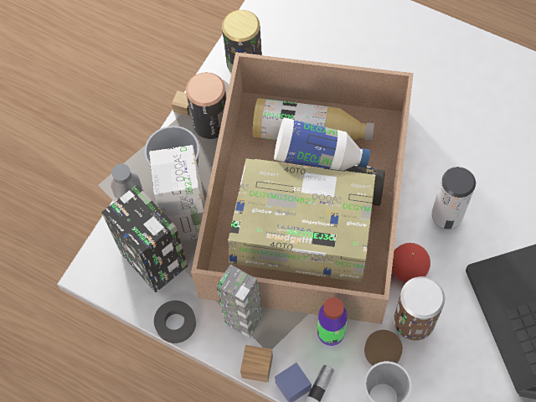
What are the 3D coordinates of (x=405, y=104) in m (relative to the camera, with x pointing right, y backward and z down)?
(0.226, -1.558, -0.158)

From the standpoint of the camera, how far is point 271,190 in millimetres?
1489

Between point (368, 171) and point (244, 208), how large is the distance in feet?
0.762

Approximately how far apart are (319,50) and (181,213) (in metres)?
0.451

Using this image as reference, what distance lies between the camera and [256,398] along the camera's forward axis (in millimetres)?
2093

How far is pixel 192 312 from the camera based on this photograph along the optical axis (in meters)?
1.523

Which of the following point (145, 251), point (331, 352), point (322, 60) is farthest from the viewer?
point (322, 60)

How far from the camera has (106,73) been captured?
8.060 ft

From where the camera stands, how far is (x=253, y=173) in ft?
4.947

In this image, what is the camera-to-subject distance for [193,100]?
5.142 feet

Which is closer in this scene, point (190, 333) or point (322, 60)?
point (190, 333)

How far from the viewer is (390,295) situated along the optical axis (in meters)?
1.545

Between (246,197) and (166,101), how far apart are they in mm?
993

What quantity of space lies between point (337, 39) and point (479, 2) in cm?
90.3

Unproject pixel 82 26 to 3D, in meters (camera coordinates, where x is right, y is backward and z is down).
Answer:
(-0.492, -2.520, -0.463)

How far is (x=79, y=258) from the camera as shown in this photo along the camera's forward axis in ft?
5.211

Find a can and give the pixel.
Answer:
[206, 103]

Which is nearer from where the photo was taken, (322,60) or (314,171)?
(314,171)
